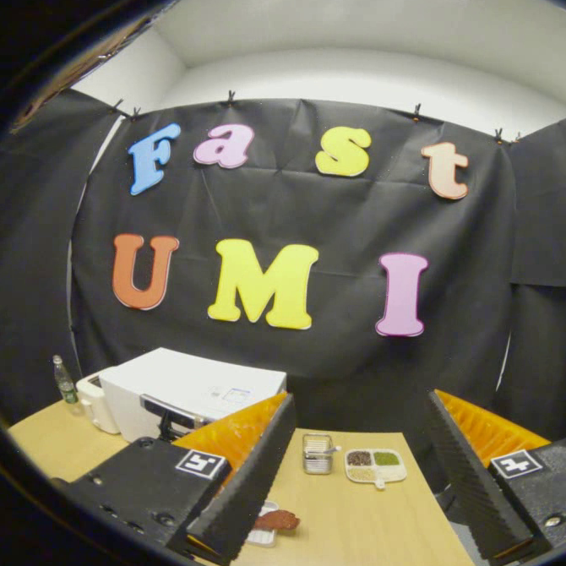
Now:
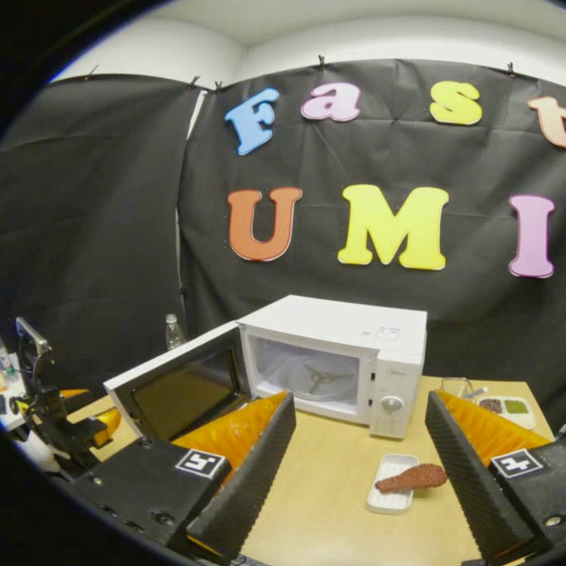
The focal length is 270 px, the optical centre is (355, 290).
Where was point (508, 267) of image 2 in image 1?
[375, 327]
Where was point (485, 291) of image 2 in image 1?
[352, 349]
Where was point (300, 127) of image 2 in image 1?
[189, 170]
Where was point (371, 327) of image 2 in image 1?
[222, 388]
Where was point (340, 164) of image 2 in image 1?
[217, 215]
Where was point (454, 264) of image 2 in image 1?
[320, 324]
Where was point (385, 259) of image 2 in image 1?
[252, 317]
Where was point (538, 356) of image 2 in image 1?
[414, 408]
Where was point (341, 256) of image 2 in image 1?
[211, 311]
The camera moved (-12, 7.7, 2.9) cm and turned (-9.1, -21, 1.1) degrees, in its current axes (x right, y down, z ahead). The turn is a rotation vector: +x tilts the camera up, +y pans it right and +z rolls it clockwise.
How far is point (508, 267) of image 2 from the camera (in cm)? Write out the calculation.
In image 1: (375, 327)
Lens distortion: too large to triangulate
Estimated depth ≈ 77.1 cm
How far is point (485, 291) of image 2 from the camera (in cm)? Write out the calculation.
In image 1: (352, 349)
Lens distortion: too large to triangulate
Estimated depth ≈ 80.9 cm
